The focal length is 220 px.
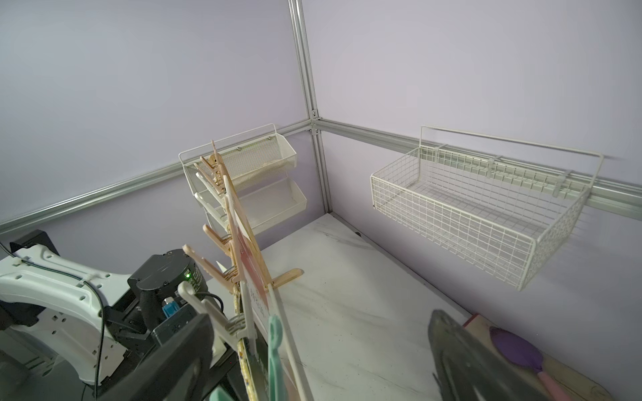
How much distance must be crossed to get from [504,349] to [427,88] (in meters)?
0.545

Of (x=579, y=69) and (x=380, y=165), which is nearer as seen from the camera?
(x=579, y=69)

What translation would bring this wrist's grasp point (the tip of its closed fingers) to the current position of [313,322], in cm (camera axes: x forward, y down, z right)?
(53.5, 28.0, -1.0)

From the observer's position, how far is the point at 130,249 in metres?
0.712

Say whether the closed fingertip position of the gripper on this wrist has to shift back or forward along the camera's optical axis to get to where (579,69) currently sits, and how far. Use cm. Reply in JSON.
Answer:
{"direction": "forward", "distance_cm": 19.1}

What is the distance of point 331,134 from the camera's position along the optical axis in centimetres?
84.0

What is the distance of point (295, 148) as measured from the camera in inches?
35.68

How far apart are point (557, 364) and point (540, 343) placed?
0.115 ft

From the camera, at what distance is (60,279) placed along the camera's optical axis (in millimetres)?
311

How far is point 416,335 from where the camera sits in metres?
0.556

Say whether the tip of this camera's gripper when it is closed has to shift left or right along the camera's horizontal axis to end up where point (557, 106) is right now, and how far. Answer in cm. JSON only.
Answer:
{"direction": "right", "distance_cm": 33.8}

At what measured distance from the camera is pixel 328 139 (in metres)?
0.869

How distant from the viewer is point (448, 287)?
0.628 metres

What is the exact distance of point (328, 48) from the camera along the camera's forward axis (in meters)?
0.685

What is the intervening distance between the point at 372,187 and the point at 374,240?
1.464ft

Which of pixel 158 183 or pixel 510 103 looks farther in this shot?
pixel 158 183

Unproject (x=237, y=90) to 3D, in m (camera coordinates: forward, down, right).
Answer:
(0.725, -0.317, -0.257)

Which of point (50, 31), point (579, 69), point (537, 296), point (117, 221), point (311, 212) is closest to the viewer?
point (579, 69)

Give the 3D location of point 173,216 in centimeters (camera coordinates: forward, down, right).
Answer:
(74.2, 6.2, -47.4)

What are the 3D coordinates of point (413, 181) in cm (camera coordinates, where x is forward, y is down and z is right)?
(53.8, -3.1, 23.2)

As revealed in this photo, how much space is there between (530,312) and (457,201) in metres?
0.254

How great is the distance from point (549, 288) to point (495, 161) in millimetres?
251

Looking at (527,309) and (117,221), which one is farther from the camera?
(117,221)

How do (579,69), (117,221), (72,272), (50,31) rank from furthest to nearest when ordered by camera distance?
(117,221), (50,31), (72,272), (579,69)

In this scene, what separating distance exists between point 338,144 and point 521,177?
54.7 centimetres

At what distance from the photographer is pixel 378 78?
563mm

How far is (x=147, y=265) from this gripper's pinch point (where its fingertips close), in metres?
0.268
